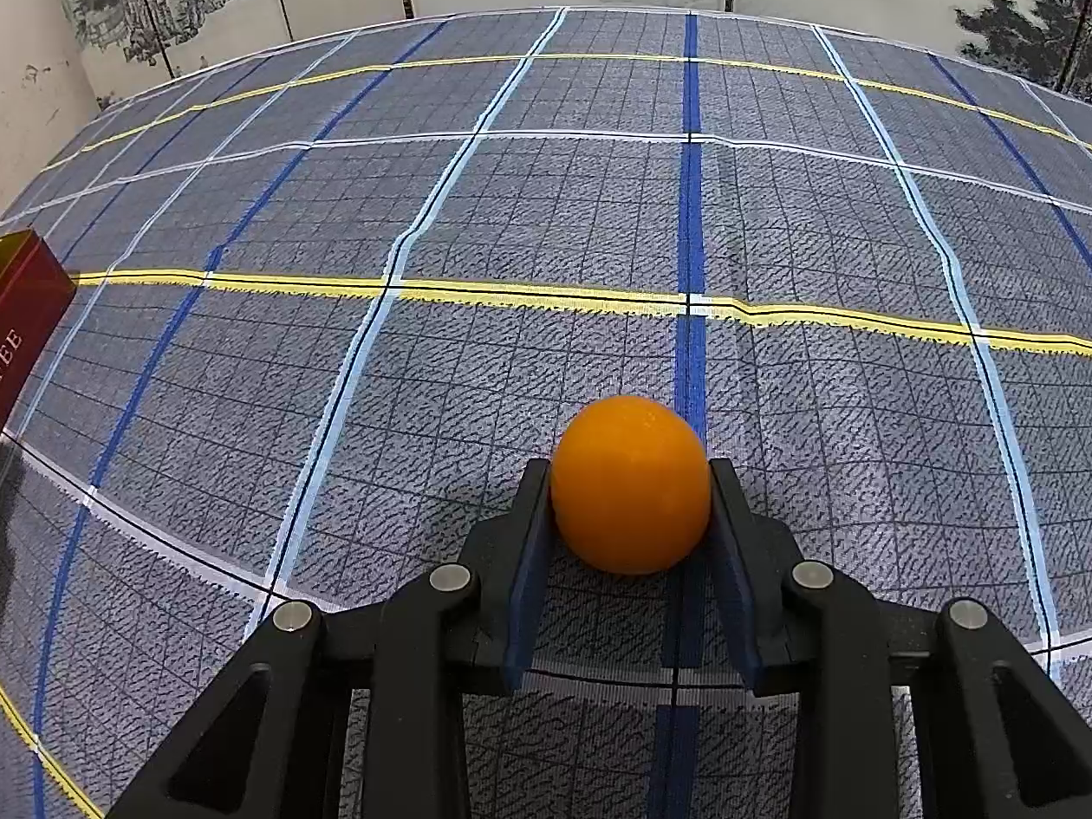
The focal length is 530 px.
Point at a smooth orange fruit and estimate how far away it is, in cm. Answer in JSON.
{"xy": [631, 477], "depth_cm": 9.6}
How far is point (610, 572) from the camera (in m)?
0.10
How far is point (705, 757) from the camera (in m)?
0.08
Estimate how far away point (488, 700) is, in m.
0.09
